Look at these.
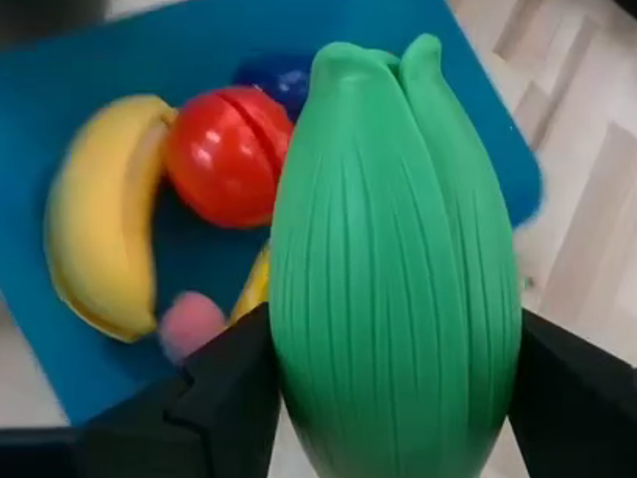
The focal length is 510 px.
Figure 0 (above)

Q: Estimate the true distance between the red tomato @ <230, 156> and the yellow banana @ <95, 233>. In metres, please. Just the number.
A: 0.05
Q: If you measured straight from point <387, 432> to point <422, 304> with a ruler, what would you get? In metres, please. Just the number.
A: 0.02
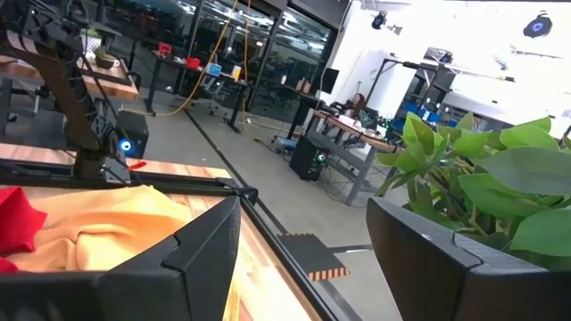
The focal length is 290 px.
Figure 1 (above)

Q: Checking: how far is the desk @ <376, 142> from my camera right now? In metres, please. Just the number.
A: 3.40
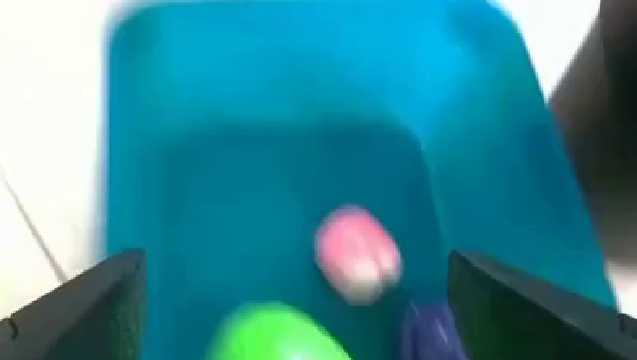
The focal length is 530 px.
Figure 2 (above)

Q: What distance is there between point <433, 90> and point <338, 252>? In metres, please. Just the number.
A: 0.07
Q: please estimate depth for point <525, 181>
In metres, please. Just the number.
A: 0.18
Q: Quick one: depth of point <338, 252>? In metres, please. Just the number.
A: 0.19
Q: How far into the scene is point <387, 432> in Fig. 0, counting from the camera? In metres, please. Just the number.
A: 0.08
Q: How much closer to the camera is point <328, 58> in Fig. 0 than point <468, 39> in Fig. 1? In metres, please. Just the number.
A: 4.55
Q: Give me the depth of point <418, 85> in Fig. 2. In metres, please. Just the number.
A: 0.21
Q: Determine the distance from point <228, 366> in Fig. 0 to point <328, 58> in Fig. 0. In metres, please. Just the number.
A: 0.05
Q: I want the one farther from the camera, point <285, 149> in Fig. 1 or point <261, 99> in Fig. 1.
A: point <261, 99> in Fig. 1
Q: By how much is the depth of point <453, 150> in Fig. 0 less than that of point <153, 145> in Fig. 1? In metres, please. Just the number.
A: 3.11
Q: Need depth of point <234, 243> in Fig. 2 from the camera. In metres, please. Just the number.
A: 0.20
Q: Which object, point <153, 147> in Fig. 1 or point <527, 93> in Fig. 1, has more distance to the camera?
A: point <527, 93> in Fig. 1
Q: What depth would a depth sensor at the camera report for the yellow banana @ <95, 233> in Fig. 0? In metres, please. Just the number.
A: 0.18
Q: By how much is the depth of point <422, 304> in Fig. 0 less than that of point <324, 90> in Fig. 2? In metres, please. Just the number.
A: 0.13
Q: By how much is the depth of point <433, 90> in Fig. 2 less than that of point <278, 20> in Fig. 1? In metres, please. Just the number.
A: 4.89
